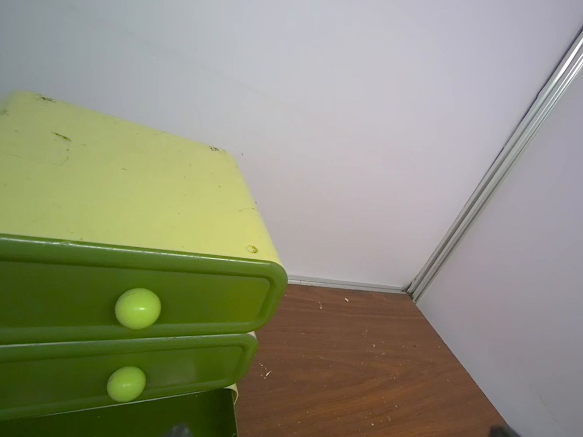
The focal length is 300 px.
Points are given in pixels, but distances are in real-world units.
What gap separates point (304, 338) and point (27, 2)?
478 mm

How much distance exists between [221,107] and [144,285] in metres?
0.298

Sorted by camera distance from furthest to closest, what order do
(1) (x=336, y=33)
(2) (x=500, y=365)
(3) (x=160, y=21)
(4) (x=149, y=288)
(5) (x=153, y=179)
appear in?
(2) (x=500, y=365)
(1) (x=336, y=33)
(3) (x=160, y=21)
(5) (x=153, y=179)
(4) (x=149, y=288)

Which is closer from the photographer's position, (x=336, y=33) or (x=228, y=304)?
(x=228, y=304)

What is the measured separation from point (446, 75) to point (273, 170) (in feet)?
1.078

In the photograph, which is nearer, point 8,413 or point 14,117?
point 8,413

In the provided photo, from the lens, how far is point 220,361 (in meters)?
0.259

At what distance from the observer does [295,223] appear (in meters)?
0.564

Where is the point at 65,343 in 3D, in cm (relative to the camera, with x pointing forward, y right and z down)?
(20.0, -13.6, 7.3)

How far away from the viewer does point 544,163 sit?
54.4cm

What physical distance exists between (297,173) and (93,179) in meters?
0.326

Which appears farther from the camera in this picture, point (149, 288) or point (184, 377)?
point (184, 377)

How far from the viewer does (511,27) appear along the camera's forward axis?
1.607ft

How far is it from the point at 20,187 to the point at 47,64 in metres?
0.245

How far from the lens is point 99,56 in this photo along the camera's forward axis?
383 millimetres

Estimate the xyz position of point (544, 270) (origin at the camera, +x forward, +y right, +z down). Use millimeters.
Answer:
(507, 490, 93)

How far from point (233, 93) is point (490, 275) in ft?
1.973

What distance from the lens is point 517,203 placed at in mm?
575

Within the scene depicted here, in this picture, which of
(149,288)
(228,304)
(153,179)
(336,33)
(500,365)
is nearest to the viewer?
(149,288)

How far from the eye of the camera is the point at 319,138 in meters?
0.496

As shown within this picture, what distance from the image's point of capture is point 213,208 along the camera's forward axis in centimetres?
25.2

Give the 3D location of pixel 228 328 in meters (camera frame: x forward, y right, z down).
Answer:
(0.239, -0.048, 0.082)

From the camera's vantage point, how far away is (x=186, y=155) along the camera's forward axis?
315mm
